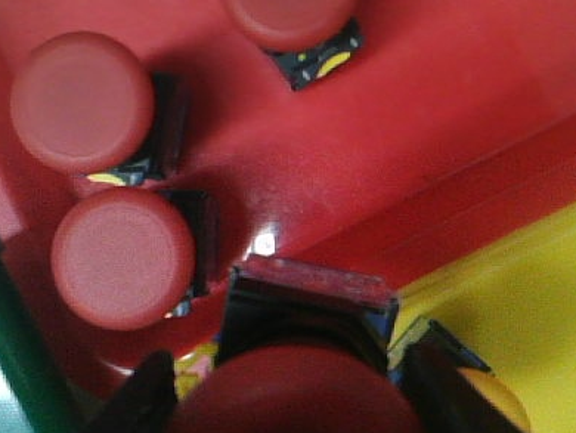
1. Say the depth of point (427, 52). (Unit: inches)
10.4 inches
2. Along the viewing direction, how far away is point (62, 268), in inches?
7.8 inches
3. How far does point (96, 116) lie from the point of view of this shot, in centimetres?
19.6 centimetres
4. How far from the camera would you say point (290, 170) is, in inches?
10.6 inches
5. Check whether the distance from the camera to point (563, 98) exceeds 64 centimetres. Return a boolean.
false
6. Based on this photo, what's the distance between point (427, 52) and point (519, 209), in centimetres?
6.9 centimetres
